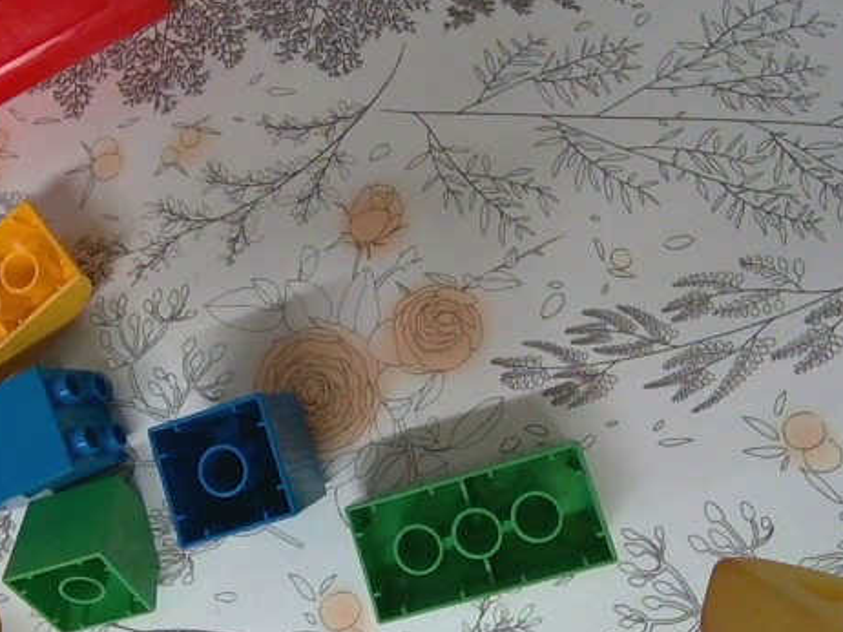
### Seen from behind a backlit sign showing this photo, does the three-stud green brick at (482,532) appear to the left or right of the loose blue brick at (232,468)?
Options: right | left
left

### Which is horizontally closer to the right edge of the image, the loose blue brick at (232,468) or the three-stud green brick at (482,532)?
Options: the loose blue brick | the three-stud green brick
the three-stud green brick

